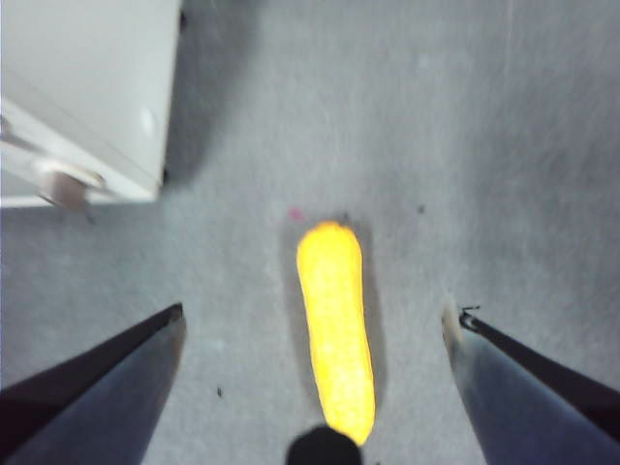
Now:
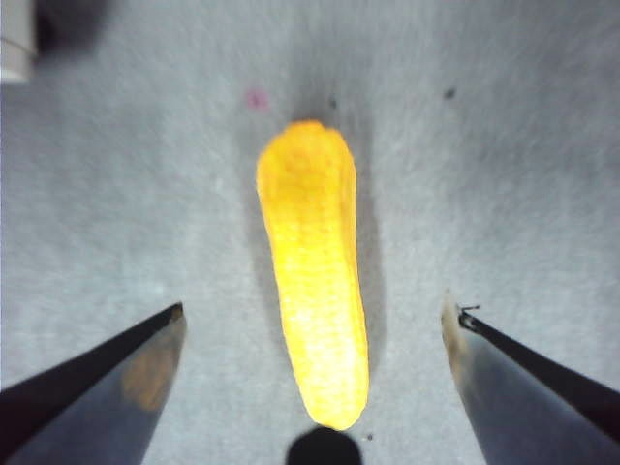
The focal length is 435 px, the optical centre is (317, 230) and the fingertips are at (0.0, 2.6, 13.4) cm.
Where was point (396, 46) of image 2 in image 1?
[385, 182]
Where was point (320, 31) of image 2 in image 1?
[337, 174]
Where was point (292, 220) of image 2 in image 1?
[320, 281]
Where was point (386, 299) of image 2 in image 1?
[386, 349]
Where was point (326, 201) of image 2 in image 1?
[344, 267]
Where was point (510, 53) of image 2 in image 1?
[457, 186]
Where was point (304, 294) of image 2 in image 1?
[328, 332]
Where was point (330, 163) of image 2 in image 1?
[345, 244]
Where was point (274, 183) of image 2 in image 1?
[308, 258]
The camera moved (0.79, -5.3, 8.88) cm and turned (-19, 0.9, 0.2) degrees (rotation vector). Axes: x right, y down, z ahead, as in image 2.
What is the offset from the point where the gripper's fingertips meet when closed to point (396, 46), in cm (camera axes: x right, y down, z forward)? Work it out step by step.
Match in image 1: (385, 182)
Lens distortion: small, but the shift is too small to rely on once the turn is undone
Depth ≈ 20.0 cm
Right of the camera = (x − centre x) × depth ÷ focal length = (396 − 317) × 20.0 ÷ 435 = 3.6 cm
Down from the camera = (y − centre y) × depth ÷ focal length = (46 − 230) × 20.0 ÷ 435 = -8.5 cm
From the fingertips = (right, down, depth) − fingertips = (3.6, -8.5, 20.0) − (0.0, 2.6, 13.4) = (3.6, -11.1, 6.6) cm
Is that point where the fingertips would close? no
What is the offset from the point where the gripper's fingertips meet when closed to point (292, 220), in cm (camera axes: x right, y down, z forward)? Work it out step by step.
Match in image 1: (320, 281)
Lens distortion: small
With the camera's turn undone = (320, 281) rotated by (19, -0.9, -0.2) degrees = (313, 135)
Parallax in y = 135 − 220 = -85 px
Pixels from centre = 135 − 230 = -95 px
Depth = (focal length × move down − pixels from centre × move ahead) ÷ parallax = (435 × (-5.3) − (-95) × 8.88) ÷ (-85) = (-2305.5 − (-843.6)) ÷ (-85) = -1461.9 ÷ (-85) = 17.2 cm
Right of the camera = (x − centre x) × depth ÷ focal length = (292 − 317) × 17.2 ÷ 435 = -1.0 cm
Down from the camera = (y − centre y) × depth ÷ focal length = (220 − 230) × 17.2 ÷ 435 = -0.4 cm
From the fingertips = (right, down, depth) − fingertips = (-1.0, -0.4, 17.2) − (0.0, 2.6, 13.4) = (-1.0, -3.0, 3.8) cm
Is that point where the fingertips would close? no
